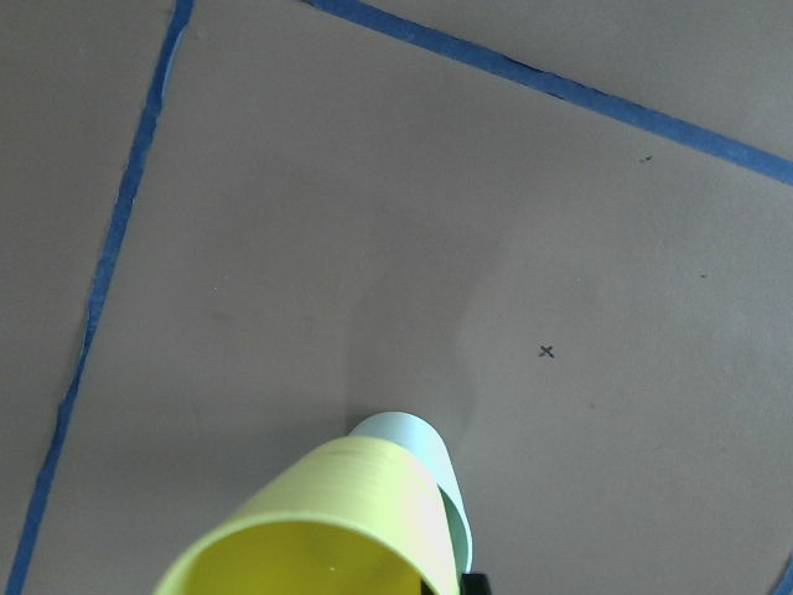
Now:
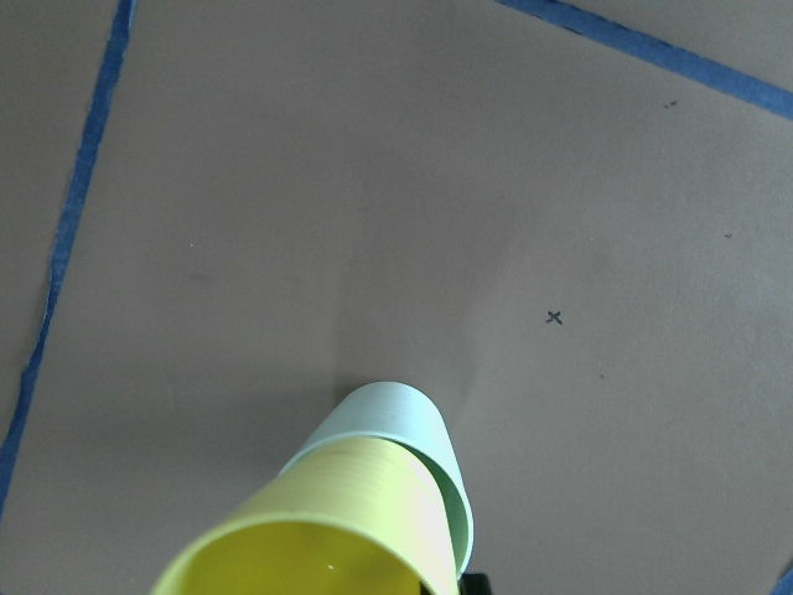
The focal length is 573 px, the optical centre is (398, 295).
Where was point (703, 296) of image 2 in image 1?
[682, 331]
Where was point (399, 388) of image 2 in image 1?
[406, 417]
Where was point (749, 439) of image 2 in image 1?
[731, 464]
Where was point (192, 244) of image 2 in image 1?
[216, 287]
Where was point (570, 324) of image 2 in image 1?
[561, 357]
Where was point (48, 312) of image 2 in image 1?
[85, 350]
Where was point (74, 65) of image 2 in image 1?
[113, 129]
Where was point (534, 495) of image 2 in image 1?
[532, 517]
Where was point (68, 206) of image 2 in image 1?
[105, 254]
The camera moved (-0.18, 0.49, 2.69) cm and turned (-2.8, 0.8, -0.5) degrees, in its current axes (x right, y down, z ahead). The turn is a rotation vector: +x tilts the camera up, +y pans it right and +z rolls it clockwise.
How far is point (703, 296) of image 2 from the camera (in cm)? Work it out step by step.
Match in image 1: (682, 331)
Lens distortion: small
With the camera's turn undone = (682, 331) rotated by (2.8, -0.8, 0.5) degrees = (671, 305)
Shift in x = 671 - 703 = -32 px
Pixels from centre = 671 - 398 = 273 px
Depth = (focal length × move right - pixels from centre × move ahead) / shift = (573 × (-0.18) - 273 × 2.69) / (-32) = (-103.14 - 734.37) / (-32) = -837.51 / (-32) = 26.2 cm
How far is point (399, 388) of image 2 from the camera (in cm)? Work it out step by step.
Match in image 1: (406, 417)
Lens distortion: small
With the camera's turn undone = (406, 417) rotated by (2.8, -0.8, 0.5) degrees = (397, 388)
Shift in x = 397 - 399 = -2 px, too small to triangulate
Depth by eye ≈ 27.3 cm
